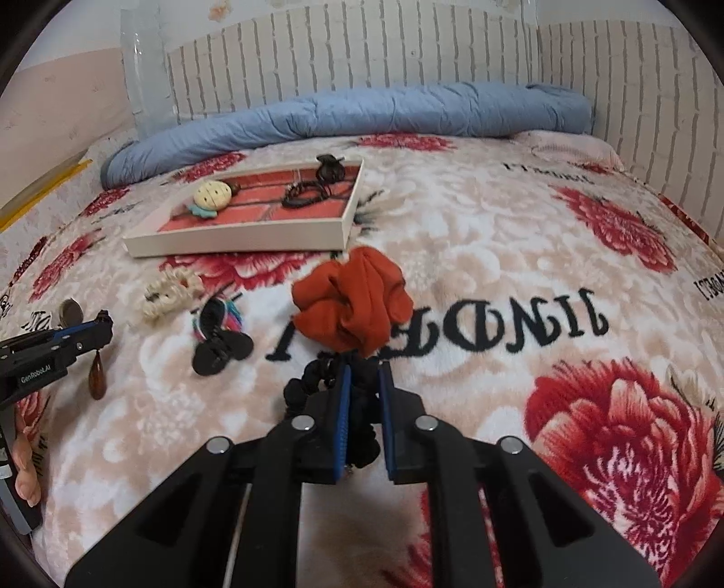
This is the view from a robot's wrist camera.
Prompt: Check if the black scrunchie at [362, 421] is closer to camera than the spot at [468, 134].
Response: yes

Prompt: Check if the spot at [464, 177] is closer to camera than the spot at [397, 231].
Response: no

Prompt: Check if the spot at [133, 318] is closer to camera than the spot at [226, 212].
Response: yes

